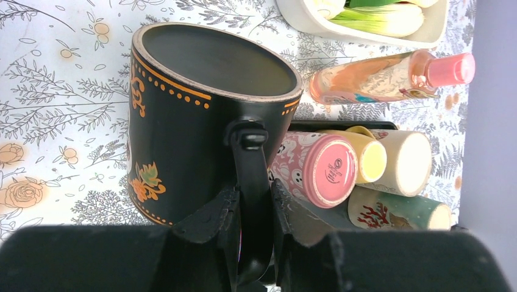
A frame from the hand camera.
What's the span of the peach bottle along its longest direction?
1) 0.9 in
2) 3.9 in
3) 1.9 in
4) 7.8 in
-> 4
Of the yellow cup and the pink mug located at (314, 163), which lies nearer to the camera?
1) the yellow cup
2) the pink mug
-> 2
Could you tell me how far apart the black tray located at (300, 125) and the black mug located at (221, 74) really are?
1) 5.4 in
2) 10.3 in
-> 2
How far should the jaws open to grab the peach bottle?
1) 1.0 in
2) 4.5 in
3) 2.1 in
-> 3
